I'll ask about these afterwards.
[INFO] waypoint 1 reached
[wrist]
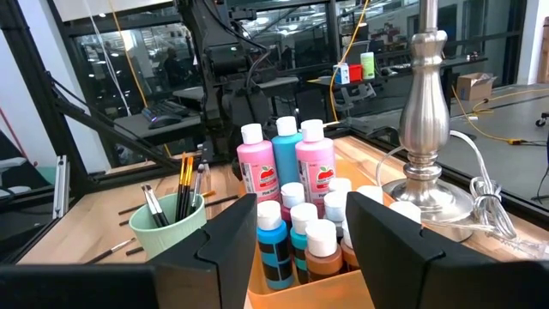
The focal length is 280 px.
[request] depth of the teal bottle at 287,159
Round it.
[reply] 0.4 meters
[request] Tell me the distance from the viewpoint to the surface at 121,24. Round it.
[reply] 3.3 meters
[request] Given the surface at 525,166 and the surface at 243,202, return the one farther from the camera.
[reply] the surface at 525,166
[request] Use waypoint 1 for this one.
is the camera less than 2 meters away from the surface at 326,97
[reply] no
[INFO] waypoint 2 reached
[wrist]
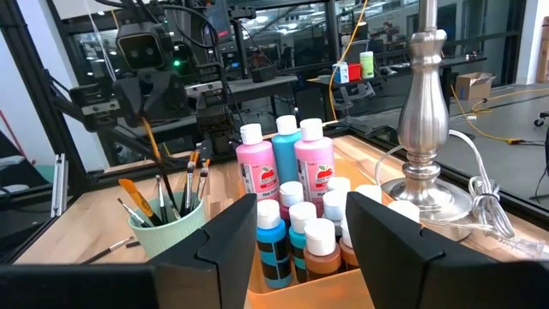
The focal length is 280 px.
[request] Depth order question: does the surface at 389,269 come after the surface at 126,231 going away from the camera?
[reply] no
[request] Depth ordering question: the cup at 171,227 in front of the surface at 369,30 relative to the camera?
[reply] yes
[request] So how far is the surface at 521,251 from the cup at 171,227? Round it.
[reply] 0.4 meters
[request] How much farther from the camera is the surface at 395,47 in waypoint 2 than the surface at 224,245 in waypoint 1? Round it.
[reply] 3.5 meters
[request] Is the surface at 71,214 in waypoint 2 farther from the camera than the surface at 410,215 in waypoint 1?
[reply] yes
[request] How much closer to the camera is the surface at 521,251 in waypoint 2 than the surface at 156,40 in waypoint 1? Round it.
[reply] 3.1 meters
